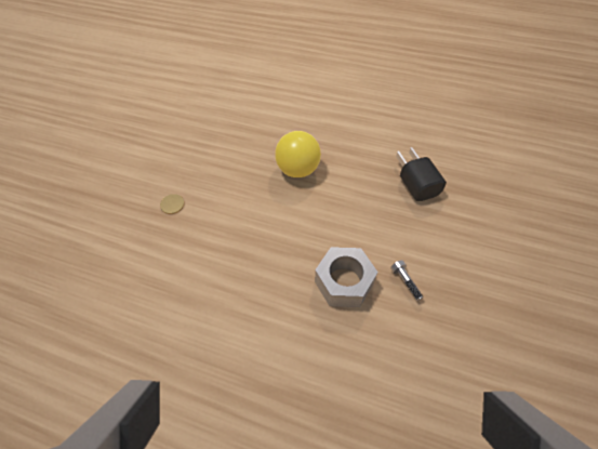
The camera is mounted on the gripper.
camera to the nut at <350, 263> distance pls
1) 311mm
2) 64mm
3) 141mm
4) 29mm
1
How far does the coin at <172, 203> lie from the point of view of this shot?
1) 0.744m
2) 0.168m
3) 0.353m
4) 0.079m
3
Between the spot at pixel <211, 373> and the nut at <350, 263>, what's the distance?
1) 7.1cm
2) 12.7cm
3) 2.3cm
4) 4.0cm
2
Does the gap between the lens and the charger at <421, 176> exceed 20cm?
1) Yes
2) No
1
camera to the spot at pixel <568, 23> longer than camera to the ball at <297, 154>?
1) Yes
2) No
1
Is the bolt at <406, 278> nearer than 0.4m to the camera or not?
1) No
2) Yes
2
